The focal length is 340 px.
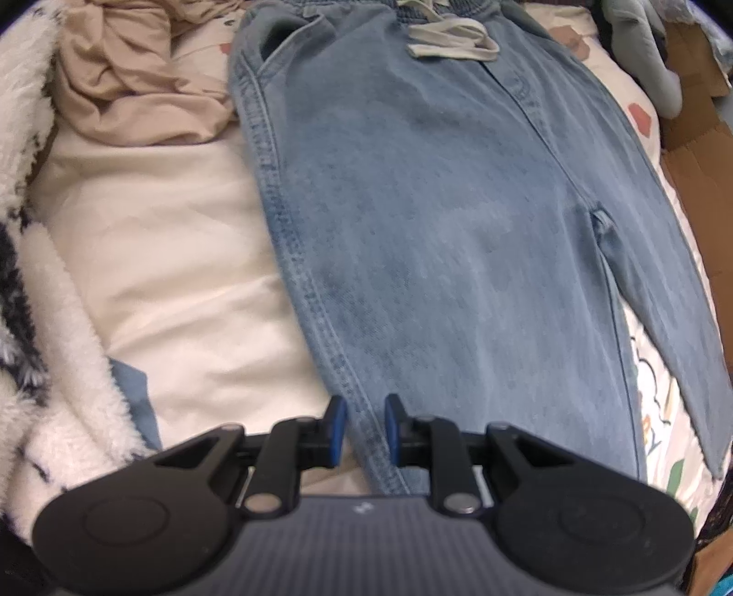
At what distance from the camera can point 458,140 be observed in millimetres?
215

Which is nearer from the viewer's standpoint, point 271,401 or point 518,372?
point 271,401

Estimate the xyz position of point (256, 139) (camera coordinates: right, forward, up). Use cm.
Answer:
(-6.3, 16.8, 10.2)

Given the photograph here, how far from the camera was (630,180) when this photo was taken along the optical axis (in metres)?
0.273

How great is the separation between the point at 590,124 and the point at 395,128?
0.261 meters

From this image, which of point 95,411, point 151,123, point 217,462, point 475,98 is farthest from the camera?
point 475,98

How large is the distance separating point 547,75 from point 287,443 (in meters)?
0.415

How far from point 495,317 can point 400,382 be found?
7.3 cm

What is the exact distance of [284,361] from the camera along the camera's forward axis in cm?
16.6

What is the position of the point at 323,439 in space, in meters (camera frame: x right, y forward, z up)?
(-0.013, 0.094, -0.036)

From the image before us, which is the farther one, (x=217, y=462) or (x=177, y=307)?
(x=177, y=307)

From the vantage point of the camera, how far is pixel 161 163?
15.8 centimetres

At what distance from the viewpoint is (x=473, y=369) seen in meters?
0.184

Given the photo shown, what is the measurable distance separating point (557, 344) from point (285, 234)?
0.187 metres

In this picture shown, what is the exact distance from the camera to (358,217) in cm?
18.4

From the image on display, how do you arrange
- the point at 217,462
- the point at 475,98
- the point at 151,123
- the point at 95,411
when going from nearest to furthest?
the point at 217,462, the point at 95,411, the point at 151,123, the point at 475,98

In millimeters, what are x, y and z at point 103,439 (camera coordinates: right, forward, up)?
(-123, 115, -57)

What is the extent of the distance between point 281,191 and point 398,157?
79mm

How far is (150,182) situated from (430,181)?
0.173 meters

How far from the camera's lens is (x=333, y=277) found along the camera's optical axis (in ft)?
0.569

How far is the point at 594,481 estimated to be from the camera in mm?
56

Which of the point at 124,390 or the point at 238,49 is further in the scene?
the point at 238,49

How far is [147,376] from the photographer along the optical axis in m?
0.143
